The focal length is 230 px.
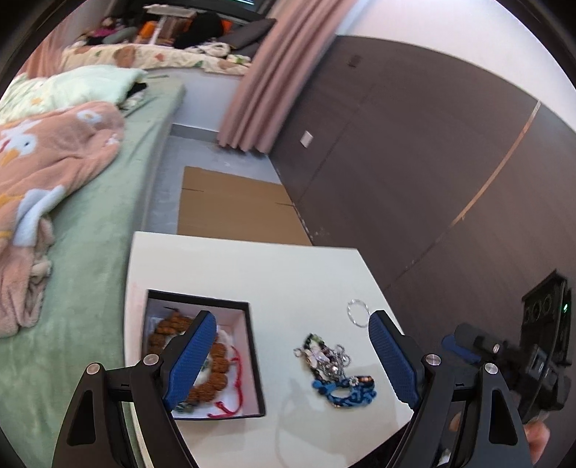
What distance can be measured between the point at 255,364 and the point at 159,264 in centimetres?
17.9

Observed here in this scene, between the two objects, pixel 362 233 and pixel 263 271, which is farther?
pixel 362 233

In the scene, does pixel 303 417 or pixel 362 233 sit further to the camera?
pixel 362 233

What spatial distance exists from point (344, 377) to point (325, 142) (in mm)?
1174

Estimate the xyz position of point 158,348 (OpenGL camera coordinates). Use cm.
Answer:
(-12.4, -10.6, -16.9)

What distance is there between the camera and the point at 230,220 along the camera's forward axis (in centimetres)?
106.2

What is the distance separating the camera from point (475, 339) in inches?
4.24

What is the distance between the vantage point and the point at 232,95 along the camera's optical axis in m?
1.371

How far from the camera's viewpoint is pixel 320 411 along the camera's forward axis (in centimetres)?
20.7

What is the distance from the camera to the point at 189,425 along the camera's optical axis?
141mm

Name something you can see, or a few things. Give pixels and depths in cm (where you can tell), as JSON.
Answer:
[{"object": "brown bead bracelet", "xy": [216, 367]}, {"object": "white table", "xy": [289, 267], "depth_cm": 36.4}, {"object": "thin silver ring bangle", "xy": [357, 312]}]

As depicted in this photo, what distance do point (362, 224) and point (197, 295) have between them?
79.8 centimetres

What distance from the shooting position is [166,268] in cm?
25.9

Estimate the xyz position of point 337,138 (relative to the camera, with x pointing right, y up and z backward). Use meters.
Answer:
(0.259, 0.510, -1.106)

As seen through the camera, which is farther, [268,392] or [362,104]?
[362,104]

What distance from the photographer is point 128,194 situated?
1.071 ft

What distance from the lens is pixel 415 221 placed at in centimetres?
70.6

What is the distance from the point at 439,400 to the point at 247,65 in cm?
172.0
